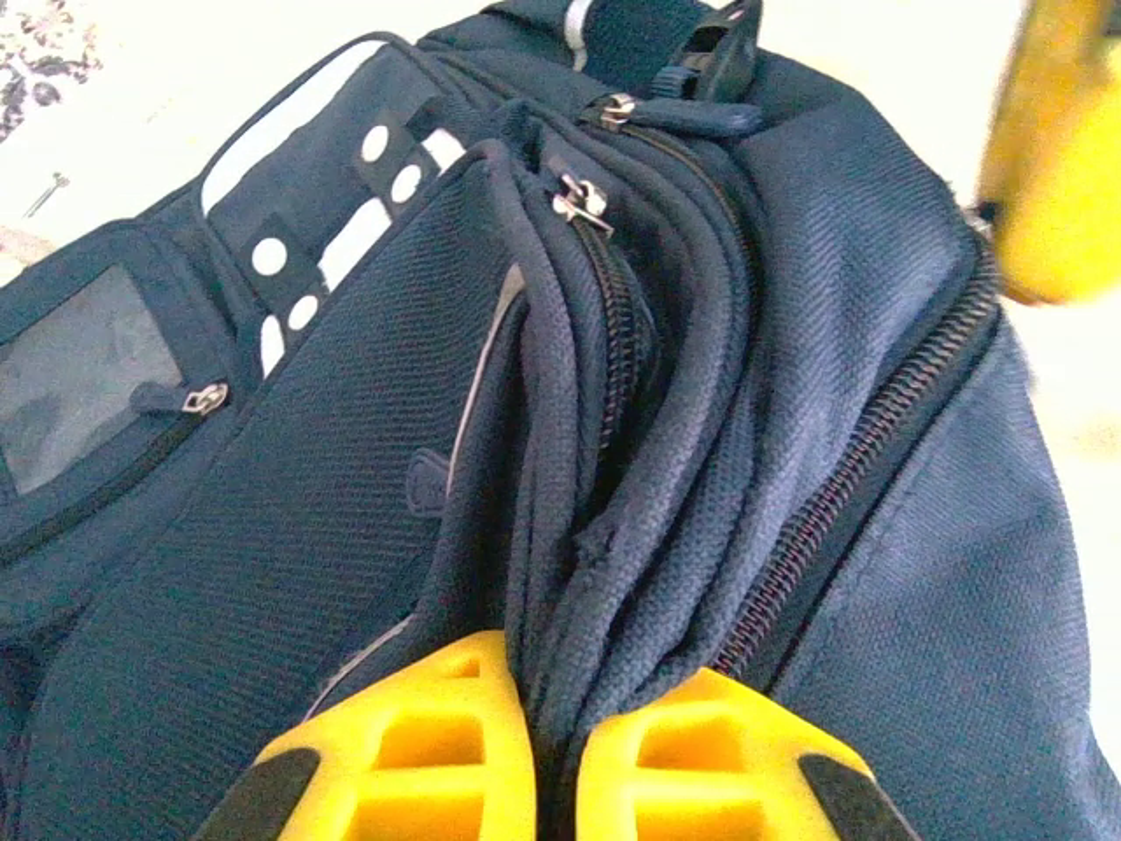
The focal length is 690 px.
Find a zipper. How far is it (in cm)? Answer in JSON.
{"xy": [200, 403], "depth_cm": 25.9}
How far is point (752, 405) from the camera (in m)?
0.09
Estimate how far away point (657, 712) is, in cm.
7.2
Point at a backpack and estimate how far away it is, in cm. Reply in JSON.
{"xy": [570, 328], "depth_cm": 9.0}
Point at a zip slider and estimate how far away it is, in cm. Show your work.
Pixel: (153, 398)
Endpoints: (130, 400), (226, 400)
Size in pixels = 226 - 130 = 96 px
Real size ≈ 3.8 cm
Depth = focal length · real size / size in pixels = 690 · 3.8 / 96 = 27.3 cm
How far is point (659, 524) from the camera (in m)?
0.08
